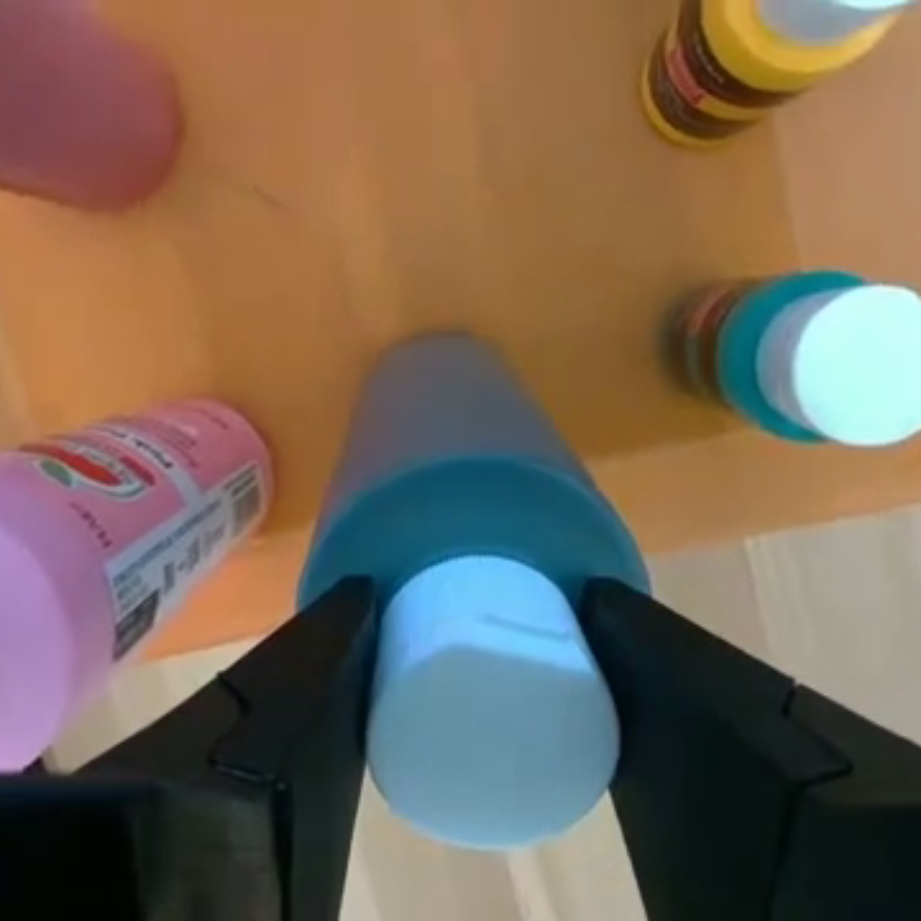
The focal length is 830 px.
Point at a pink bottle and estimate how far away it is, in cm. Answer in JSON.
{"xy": [29, 551], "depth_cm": 12.2}
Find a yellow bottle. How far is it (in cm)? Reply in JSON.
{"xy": [745, 49], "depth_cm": 15.4}
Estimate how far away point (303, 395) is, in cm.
24.9
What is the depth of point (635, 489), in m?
0.246
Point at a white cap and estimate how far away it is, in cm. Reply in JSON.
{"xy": [489, 712], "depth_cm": 8.4}
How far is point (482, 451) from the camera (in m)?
0.109
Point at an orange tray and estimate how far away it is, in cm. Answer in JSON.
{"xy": [428, 182], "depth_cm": 23.4}
